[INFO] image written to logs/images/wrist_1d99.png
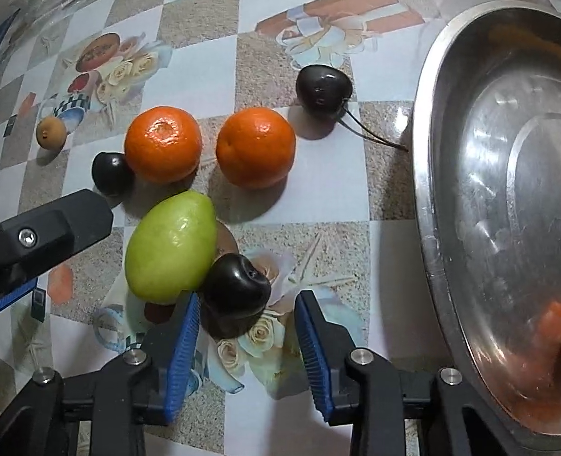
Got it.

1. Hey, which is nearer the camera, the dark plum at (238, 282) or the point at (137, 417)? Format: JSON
{"estimate": "point at (137, 417)"}
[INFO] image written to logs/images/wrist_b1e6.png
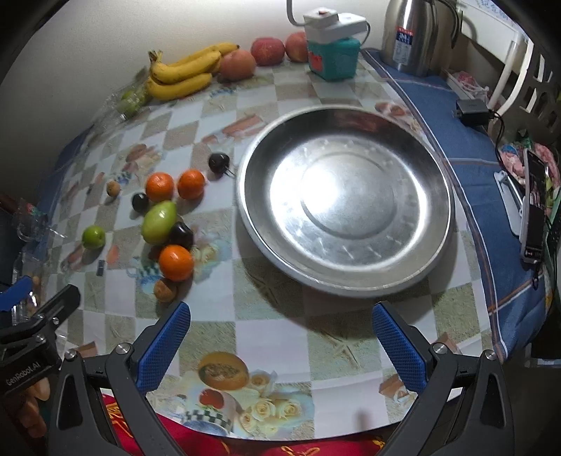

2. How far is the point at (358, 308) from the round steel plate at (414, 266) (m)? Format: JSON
{"estimate_m": 0.065}
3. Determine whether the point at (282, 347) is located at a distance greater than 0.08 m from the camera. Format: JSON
{"estimate": true}
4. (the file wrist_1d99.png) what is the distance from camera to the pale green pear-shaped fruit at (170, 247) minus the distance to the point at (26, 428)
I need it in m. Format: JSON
{"estimate_m": 0.076}
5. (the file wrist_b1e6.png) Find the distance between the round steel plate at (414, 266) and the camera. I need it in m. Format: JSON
{"estimate_m": 0.166}
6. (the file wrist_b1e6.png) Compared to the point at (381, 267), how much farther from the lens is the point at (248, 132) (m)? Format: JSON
{"estimate_m": 0.082}
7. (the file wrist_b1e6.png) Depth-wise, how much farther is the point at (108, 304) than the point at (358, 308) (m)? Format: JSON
{"estimate_m": 0.031}
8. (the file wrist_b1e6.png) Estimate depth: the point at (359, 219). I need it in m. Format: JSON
{"estimate_m": 0.211}
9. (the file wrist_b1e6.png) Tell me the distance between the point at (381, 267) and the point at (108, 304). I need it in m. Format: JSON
{"estimate_m": 0.335}
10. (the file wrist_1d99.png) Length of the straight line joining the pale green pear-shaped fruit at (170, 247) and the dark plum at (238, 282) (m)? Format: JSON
{"estimate_m": 0.031}
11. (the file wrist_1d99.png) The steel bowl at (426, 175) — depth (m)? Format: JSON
{"estimate_m": 0.100}
